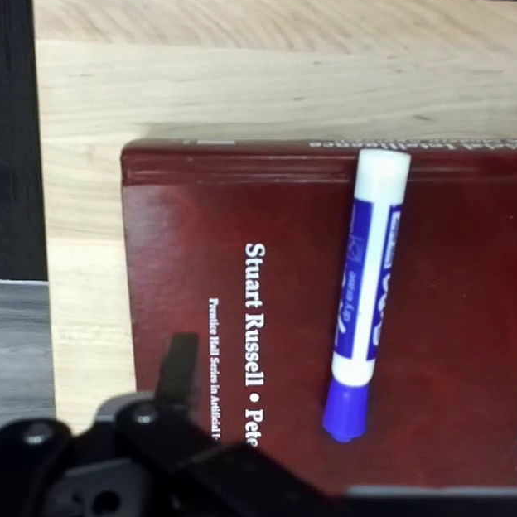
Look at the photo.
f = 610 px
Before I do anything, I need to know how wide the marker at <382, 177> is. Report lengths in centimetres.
1.7 centimetres
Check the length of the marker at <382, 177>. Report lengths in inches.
4.7 inches
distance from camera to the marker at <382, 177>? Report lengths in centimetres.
22.0 centimetres
